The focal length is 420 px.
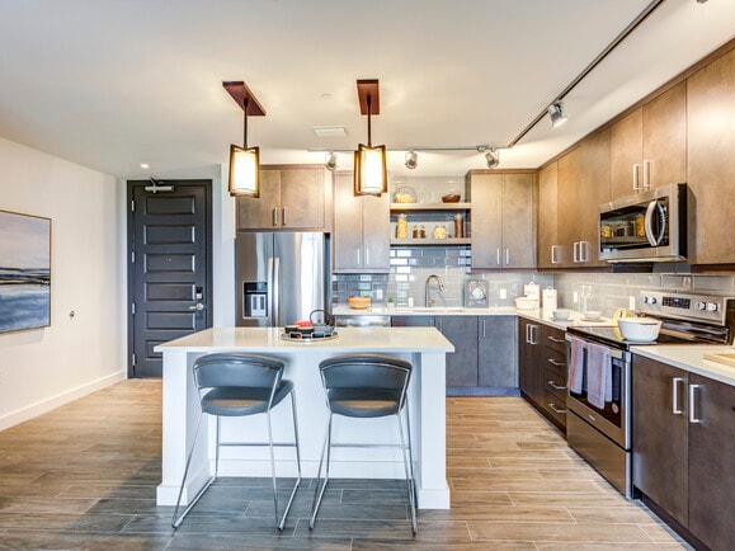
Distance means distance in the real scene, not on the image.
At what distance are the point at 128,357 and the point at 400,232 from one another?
3660 mm

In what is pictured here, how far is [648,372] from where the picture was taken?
223cm

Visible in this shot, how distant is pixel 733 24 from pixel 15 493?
458 cm

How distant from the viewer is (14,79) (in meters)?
2.55

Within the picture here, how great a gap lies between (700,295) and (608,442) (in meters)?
1.10

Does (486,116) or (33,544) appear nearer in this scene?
(33,544)

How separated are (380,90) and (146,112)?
1700 millimetres

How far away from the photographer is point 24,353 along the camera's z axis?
3852mm

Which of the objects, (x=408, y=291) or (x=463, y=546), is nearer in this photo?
(x=463, y=546)

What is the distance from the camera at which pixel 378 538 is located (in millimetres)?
2080

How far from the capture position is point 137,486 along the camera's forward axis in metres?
2.60

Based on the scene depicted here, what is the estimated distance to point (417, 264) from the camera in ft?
16.5

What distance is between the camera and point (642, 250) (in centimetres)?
275

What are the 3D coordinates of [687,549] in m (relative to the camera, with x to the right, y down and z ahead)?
(1.50, 1.28, 1.97)

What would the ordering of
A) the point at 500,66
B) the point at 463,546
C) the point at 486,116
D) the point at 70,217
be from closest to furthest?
the point at 463,546
the point at 500,66
the point at 486,116
the point at 70,217

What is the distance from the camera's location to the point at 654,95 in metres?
2.70

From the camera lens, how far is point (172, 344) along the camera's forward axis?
241 cm

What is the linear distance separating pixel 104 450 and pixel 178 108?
8.36 ft

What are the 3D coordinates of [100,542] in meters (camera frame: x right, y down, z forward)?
(-1.30, 1.30, 2.07)

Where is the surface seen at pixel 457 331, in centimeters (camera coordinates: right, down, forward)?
(94, 59, 441)

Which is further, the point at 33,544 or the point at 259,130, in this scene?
the point at 259,130

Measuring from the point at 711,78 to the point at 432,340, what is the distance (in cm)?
205

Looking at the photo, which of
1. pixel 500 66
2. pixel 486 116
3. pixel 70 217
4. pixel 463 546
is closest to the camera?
pixel 463 546
